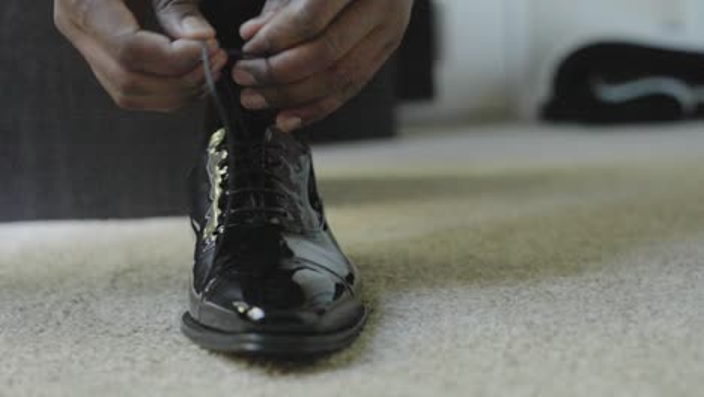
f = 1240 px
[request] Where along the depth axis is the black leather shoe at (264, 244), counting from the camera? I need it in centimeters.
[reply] 74.9 cm
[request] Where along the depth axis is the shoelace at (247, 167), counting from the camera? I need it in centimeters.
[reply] 79.5 cm
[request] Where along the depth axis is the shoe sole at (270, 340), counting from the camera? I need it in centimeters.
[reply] 67.2 cm
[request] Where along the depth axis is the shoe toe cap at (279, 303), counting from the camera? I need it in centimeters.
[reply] 68.6 cm
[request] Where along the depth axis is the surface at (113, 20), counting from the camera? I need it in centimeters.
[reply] 78.0 cm
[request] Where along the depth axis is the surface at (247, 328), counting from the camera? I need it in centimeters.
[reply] 68.2 cm
